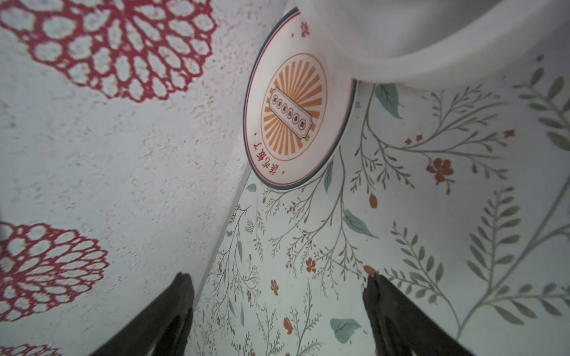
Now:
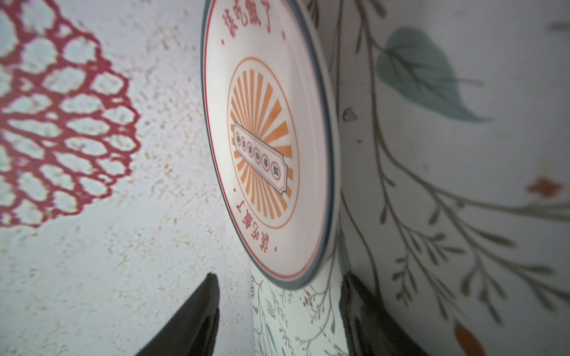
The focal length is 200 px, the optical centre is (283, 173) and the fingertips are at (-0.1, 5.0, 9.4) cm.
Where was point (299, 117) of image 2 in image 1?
[332, 98]
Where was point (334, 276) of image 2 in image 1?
[318, 187]
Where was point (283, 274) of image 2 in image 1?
[284, 183]
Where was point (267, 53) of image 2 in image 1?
[324, 58]
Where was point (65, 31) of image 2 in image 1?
out of view
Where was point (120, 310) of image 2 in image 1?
[126, 195]
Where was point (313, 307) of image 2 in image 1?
[295, 211]
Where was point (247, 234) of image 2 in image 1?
[259, 164]
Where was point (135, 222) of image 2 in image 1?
[170, 128]
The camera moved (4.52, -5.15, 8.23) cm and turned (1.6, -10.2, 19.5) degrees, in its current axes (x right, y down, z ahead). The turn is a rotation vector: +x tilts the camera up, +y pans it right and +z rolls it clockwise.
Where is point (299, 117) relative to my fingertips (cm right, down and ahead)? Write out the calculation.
Same point in image 1: (332, 98)
Lens distortion: small
With the camera's turn undone = (332, 98) rotated by (-1.6, 10.2, -19.5) degrees = (341, 82)
Parallax in x = 341 - 299 = 42 px
Pixels from centre = 341 - 283 = 58 px
Depth = (focal length × move right - pixels from centre × move ahead) / parallax = (200 × 4.52 - 58 × 8.23) / 42 = (904 - 477.34) / 42 = 426.66 / 42 = 10.2 cm
Right of the camera ≈ 0.9 cm
Down from the camera ≈ -2.7 cm
From the fingertips = (right, down, depth) - fingertips = (0.9, -2.7, 10.2) - (-0.1, 5.0, 9.4) = (1.0, -7.7, 0.8) cm
Would the fingertips close on that exact spot? no
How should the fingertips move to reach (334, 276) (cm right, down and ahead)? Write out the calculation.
Same point in image 1: (318, 187)
Lens distortion: small
With the camera's turn undone = (318, 187) rotated by (-1.6, 10.2, -19.5) degrees = (360, 174)
Parallax in y = 174 - 276 = -102 px
Pixels from centre = 174 - 173 = 1 px
Depth = (focal length × move down - pixels from centre × move ahead) / parallax = (200 × (-5.15) - 1 × 8.23) / (-102) = (-1030 - 8.23) / (-102) = -1038.23 / (-102) = 10.2 cm
Right of the camera ≈ 2.6 cm
Down from the camera ≈ 4.9 cm
From the fingertips = (right, down, depth) - fingertips = (2.6, 4.9, 10.2) - (-0.1, 5.0, 9.4) = (2.7, -0.1, 0.8) cm
Would the fingertips close on that exact spot? maybe
